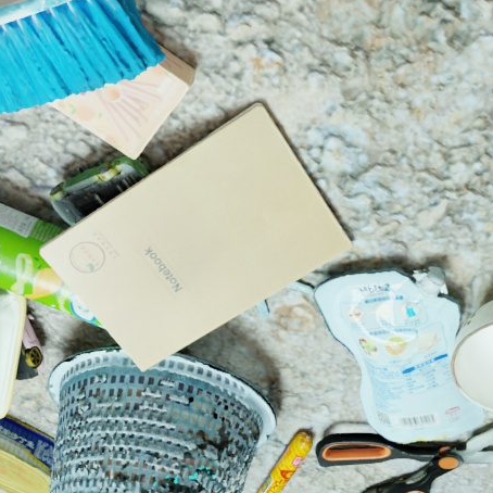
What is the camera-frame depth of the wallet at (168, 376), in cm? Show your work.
Edges: (102, 360), (248, 387)
Actual size parallel to the image plane ~ 14.7 cm
Apparent size = sqrt((248 - 102)**2 + (387 - 360)**2) = 148 px
Focal length ~ 1000 px
Depth = focal length * actual size / apparent size = 1000 * 14.7 / 148 = 99.3 cm
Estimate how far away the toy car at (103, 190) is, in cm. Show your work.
Edges: (57, 213), (138, 159)
Actual size parallel to the image plane ~ 7.8 cm
Apparent size = sqrt((138 - 57)**2 + (213 - 159)**2) = 97 px
Depth = focal length * actual size / apparent size = 1000 * 7.8 / 97 = 80.4 cm
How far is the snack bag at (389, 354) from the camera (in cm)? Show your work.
Edges: (373, 271), (449, 440)
Actual size parallel to the image plane ~ 15.9 cm
Apparent size = sqrt((449 - 373)**2 + (440 - 271)**2) = 185 px
Depth = focal length * actual size / apparent size = 1000 * 15.9 / 185 = 85.9 cm
